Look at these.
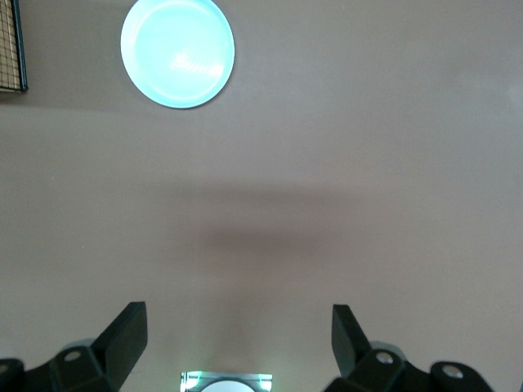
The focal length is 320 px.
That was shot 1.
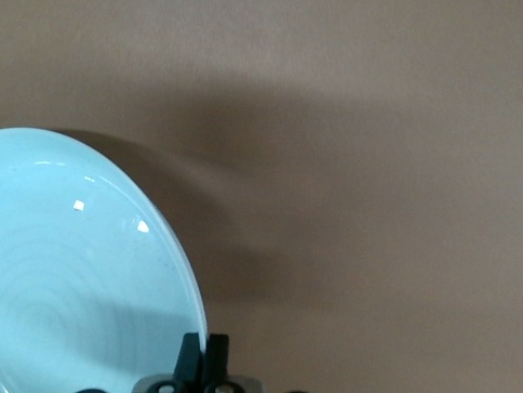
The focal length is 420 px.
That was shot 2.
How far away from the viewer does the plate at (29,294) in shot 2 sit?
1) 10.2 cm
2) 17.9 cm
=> 2) 17.9 cm
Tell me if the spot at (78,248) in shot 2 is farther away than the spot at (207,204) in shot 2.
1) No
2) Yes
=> 1) No
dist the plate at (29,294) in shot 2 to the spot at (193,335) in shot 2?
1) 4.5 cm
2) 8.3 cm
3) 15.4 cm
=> 2) 8.3 cm
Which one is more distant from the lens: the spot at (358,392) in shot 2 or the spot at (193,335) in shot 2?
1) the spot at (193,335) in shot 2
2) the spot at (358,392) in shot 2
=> 2) the spot at (358,392) in shot 2
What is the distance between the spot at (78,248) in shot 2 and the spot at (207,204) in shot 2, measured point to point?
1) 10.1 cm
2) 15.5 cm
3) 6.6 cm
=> 3) 6.6 cm
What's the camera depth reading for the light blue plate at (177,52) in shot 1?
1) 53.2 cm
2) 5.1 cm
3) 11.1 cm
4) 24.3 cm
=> 1) 53.2 cm
